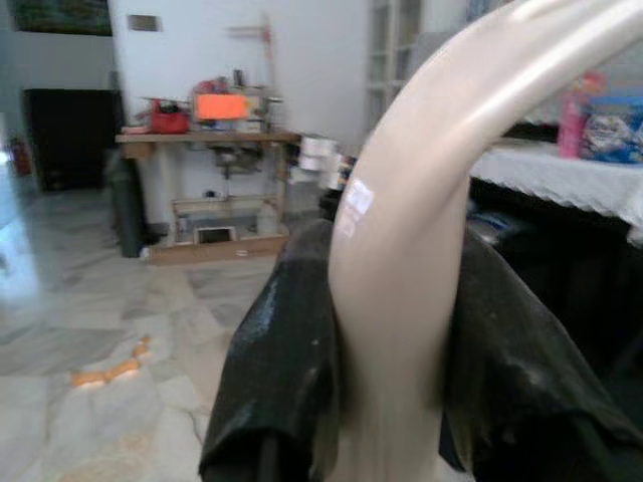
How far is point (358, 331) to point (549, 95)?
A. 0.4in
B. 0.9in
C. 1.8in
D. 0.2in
C
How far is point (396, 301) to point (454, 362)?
0.7in
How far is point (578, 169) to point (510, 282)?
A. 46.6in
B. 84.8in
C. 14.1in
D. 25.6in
A
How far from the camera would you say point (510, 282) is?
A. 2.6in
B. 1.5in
A
